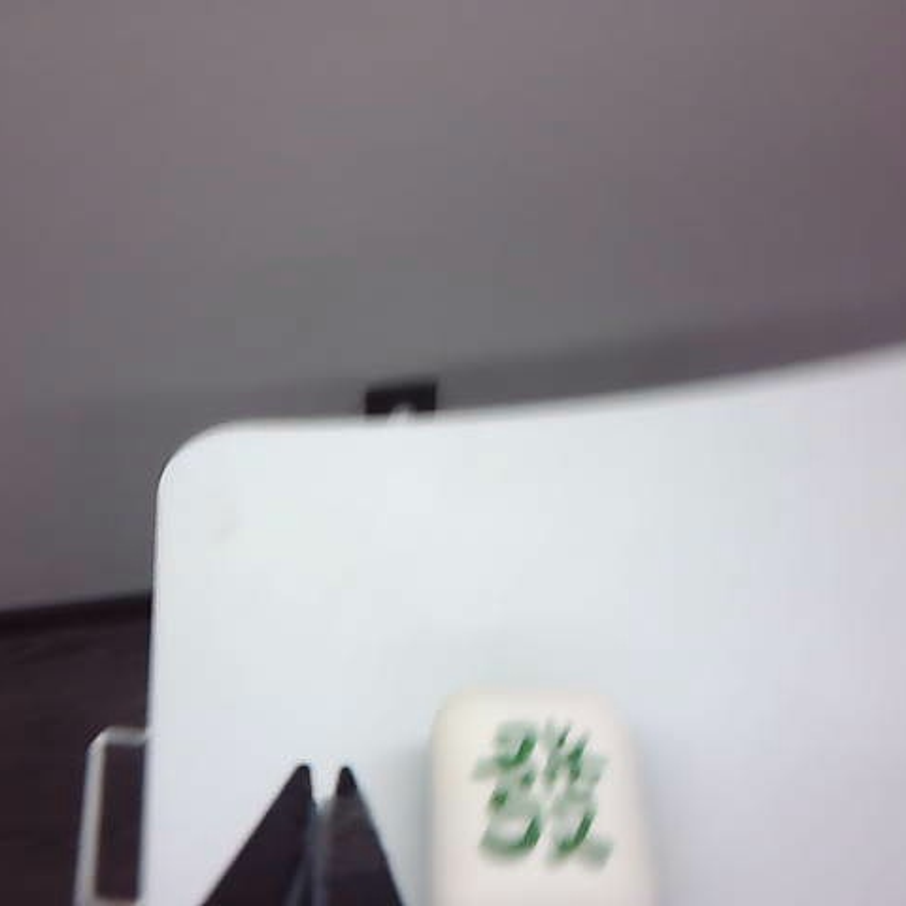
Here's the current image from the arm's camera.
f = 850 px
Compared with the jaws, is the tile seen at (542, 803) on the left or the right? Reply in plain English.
Right for the tile seen at (542, 803).
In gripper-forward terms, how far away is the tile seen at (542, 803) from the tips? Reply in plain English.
About 16.3 cm, forward only.
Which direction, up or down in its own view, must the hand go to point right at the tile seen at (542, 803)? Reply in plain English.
The gripper should go down.
